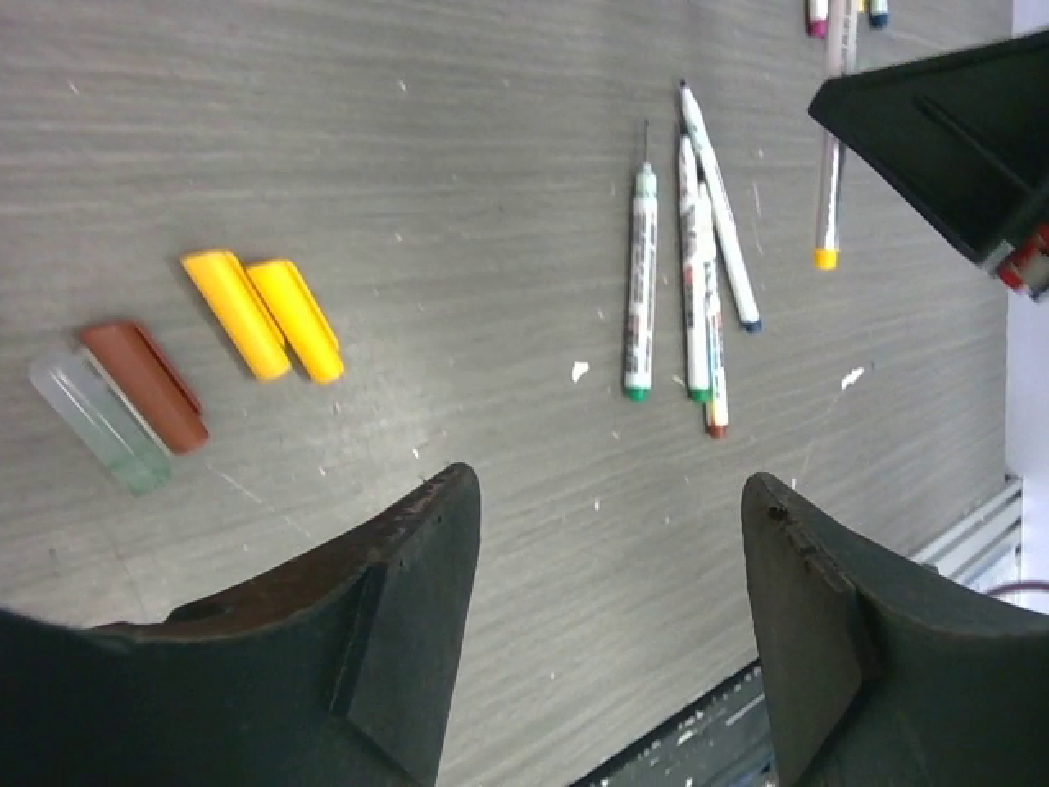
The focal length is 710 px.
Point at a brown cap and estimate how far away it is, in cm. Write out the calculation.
Position in the image: (130, 356)
Opposite edges: (103, 323), (200, 444)
Size in pixels = √((200 − 103)² + (444 − 323)²) = 155 px
Real size ≈ 4.1 cm
Distance = focal length × real size / size in pixels = 710 × 4.1 / 155 = 18.8 cm
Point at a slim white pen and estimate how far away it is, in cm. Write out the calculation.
Position in the image: (748, 310)
Opposite edges: (683, 80), (754, 331)
Size in pixels = √((754 − 683)² + (331 − 80)²) = 261 px
Real size ≈ 13.0 cm
Distance = focal length × real size / size in pixels = 710 × 13.0 / 261 = 35.4 cm
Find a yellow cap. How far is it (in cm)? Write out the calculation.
Position in the image: (212, 266)
Opposite edges: (202, 251), (282, 375)
Size in pixels = √((282 − 202)² + (375 − 251)²) = 148 px
Real size ≈ 4.2 cm
Distance = focal length × real size / size in pixels = 710 × 4.2 / 148 = 20.1 cm
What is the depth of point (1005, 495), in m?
0.674
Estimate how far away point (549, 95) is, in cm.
28.9
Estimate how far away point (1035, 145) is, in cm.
19.8
